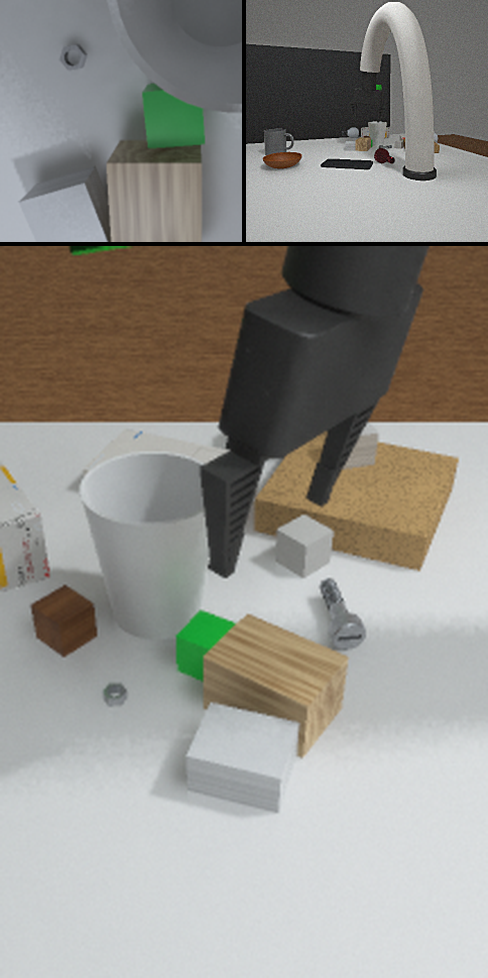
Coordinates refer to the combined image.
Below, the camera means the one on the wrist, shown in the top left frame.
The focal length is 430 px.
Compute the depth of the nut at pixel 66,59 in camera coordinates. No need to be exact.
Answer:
10 inches or so.
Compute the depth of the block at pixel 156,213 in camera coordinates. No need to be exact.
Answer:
8 inches or so.
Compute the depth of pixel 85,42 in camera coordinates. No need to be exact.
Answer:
10 inches or so.
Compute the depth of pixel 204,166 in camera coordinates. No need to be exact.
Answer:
10 inches or so.
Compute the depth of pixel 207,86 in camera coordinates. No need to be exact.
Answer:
6 inches or so.
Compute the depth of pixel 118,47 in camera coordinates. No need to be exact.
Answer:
9 inches or so.
